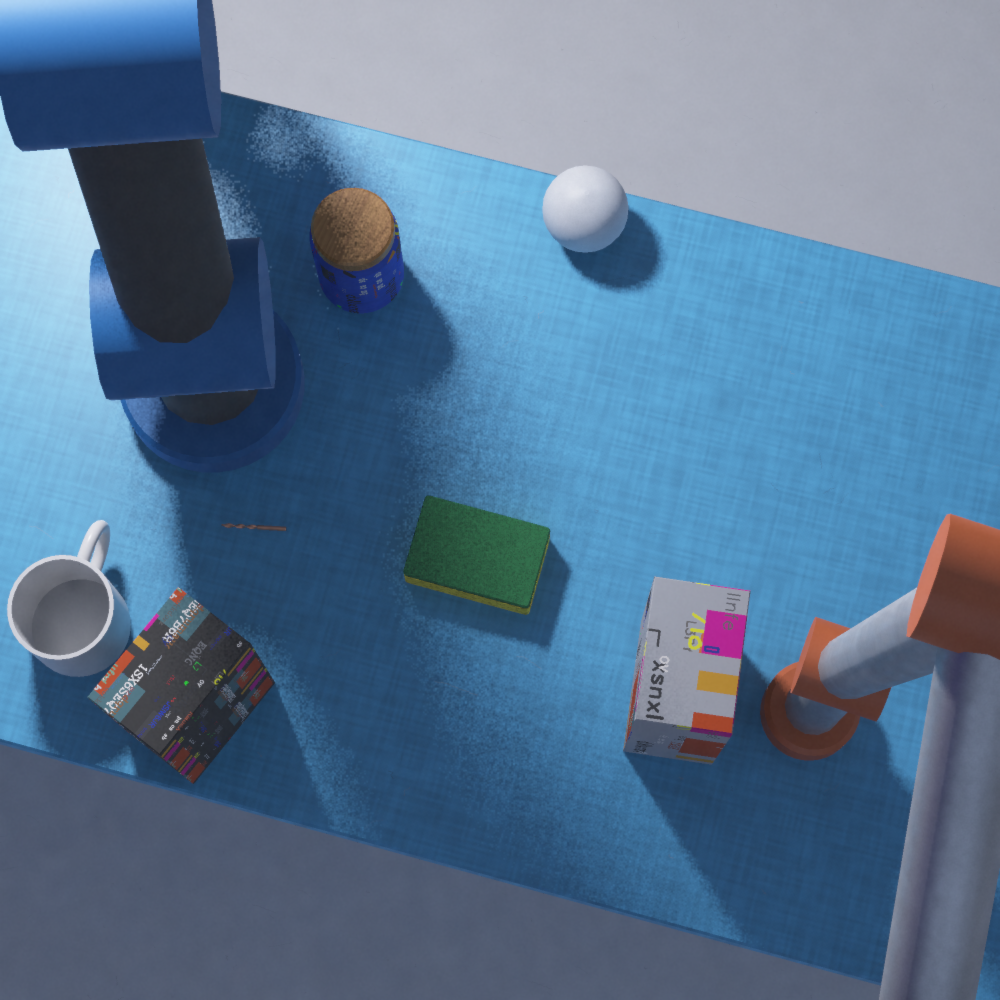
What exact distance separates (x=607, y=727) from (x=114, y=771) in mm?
369

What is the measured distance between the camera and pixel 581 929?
2286 mm

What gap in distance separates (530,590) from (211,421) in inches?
10.71

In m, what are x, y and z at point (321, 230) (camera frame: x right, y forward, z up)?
(-0.132, 1.652, 0.199)

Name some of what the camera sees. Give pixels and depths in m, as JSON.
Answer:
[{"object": "ball", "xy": [585, 208], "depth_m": 1.701}]

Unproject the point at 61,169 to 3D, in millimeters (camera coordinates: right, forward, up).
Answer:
(-349, 1780, 263)

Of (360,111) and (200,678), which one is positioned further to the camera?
(360,111)

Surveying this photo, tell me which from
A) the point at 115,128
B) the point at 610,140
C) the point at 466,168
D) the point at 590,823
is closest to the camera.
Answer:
the point at 115,128

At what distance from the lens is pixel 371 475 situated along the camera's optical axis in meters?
1.718

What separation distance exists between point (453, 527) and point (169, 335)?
0.279m

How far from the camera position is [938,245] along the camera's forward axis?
8.082ft

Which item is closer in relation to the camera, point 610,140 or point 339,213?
point 339,213

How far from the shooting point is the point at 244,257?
1.540 meters

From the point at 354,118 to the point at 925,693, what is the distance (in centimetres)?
111.6

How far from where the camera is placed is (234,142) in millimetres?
1785

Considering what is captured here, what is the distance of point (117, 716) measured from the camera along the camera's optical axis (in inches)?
59.29

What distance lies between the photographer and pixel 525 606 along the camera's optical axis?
1.661 meters

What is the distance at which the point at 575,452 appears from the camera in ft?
5.647
